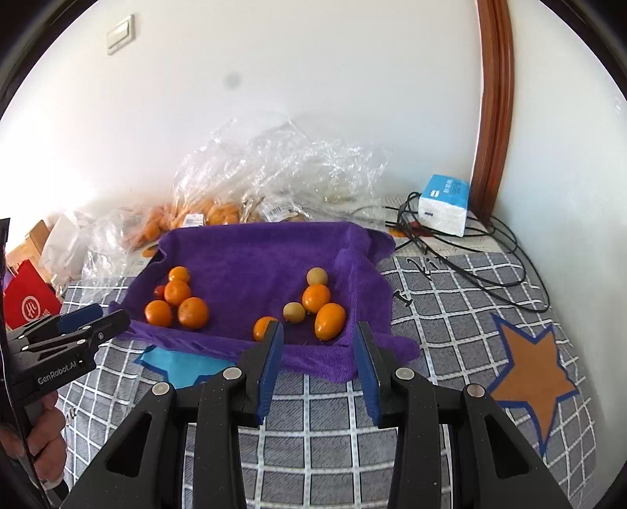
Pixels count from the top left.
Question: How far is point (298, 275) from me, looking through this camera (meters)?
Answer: About 0.324 meters

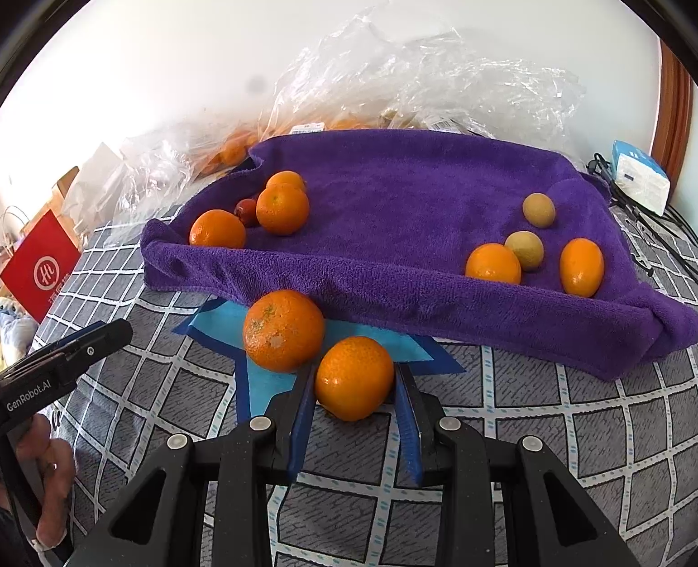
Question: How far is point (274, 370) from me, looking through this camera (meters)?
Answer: About 0.119 meters

